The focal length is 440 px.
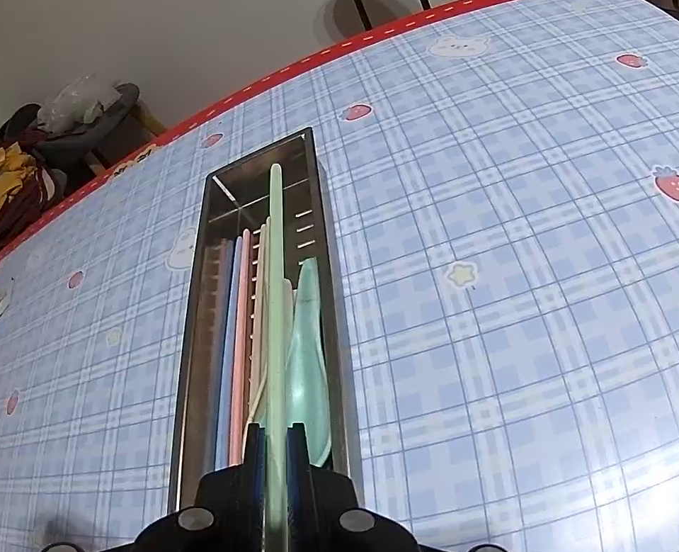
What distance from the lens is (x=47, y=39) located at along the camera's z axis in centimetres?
94.5

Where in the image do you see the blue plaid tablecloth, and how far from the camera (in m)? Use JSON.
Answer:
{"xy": [559, 249], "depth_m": 0.227}

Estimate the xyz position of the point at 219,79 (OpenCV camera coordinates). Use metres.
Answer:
(-0.337, -0.601, 1.183)

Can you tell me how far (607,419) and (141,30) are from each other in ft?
4.36

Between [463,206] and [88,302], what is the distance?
0.36 metres

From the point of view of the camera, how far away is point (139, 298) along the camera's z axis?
1.163 ft

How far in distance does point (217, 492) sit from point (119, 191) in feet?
1.71

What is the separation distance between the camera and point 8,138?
90.0 cm

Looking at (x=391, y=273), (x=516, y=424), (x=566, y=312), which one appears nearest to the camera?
(x=516, y=424)

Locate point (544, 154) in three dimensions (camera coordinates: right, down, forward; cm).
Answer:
(14.3, -8.5, 27.0)

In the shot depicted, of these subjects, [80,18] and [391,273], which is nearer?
[391,273]

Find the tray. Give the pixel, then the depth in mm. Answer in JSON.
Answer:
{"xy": [196, 306], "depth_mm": 258}

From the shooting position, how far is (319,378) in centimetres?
19.2

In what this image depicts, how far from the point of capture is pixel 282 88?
0.48 meters

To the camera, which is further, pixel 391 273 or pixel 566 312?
pixel 391 273

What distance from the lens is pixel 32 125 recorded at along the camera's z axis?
3.116 feet

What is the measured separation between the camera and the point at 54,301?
426 mm

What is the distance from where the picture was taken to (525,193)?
0.26 meters

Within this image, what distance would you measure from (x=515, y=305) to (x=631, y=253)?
0.261 ft
